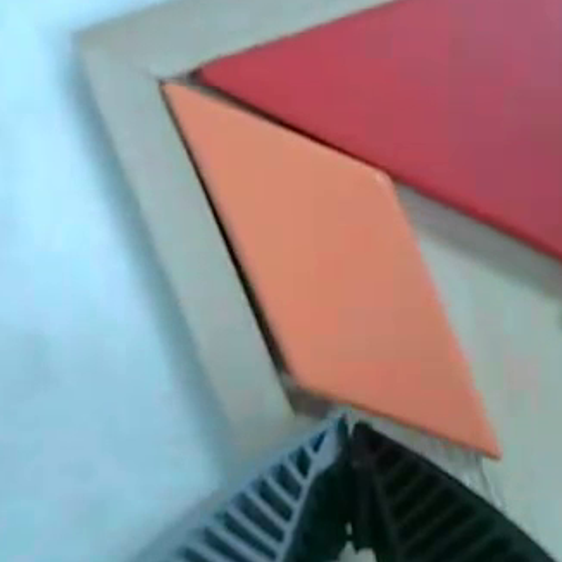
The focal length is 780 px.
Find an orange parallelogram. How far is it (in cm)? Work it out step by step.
Pixel: (342, 281)
Edge pixels: (255, 303), (413, 234)
Apparent size = sqrt((413 - 255)^2 + (303 - 234)^2) = 172 px
True size: about 2.6 cm
Distance from the camera = focal length * true size / apparent size = 780 * 2.6 / 172 = 11.8 cm
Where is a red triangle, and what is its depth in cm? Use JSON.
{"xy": [530, 83], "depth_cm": 11.6}
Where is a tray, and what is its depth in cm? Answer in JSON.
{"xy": [137, 150], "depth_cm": 11.1}
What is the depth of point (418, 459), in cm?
11.3
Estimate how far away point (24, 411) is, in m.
0.12
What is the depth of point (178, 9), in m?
0.11
